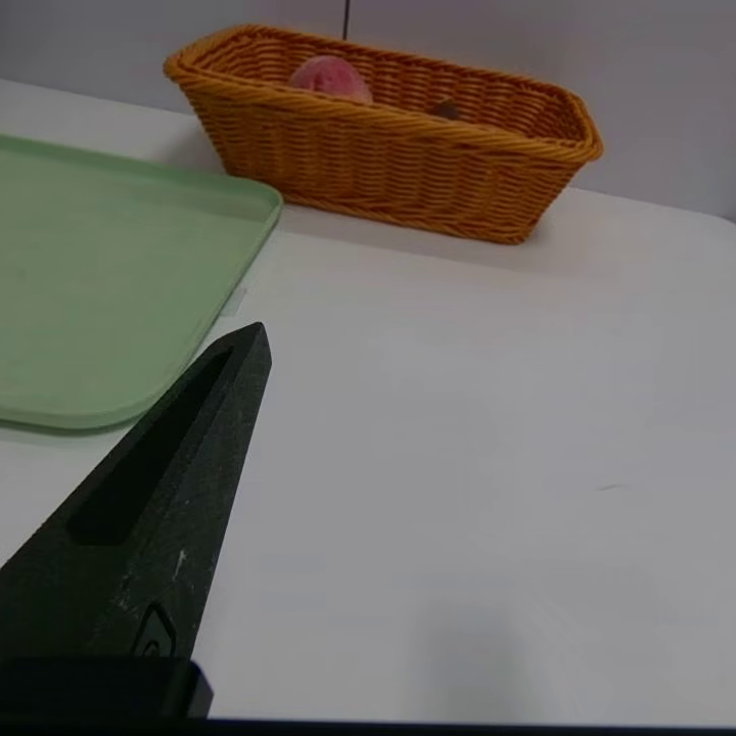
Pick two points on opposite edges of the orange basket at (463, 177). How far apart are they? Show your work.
Actual size ≈ 25.2 cm
Edges: (186, 95), (574, 173)
Size in the image = √((574 − 186)² + (173 − 95)²) = 396 px
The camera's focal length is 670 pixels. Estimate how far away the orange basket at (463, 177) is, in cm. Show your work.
Distance = focal length × actual size ÷ size in the image = 670 × 25.2 ÷ 396 = 42.6 cm
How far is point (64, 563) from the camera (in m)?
0.069
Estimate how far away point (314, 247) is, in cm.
42.2
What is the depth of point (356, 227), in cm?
45.6
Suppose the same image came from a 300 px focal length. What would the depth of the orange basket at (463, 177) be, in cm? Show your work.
Distance = focal length × actual size ÷ size in the image = 300 × 25.2 ÷ 396 = 19.1 cm
